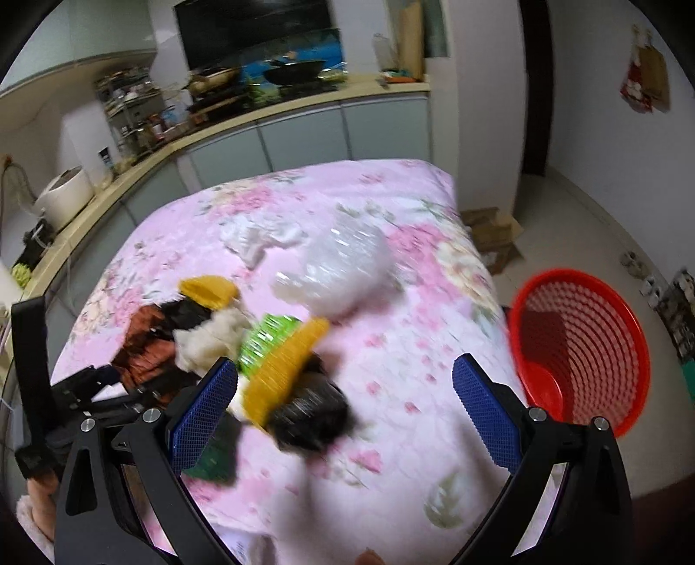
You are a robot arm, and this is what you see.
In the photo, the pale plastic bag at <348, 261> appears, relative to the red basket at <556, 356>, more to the left.
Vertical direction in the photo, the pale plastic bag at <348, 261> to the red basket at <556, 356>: down.
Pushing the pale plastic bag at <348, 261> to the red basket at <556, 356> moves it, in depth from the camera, farther
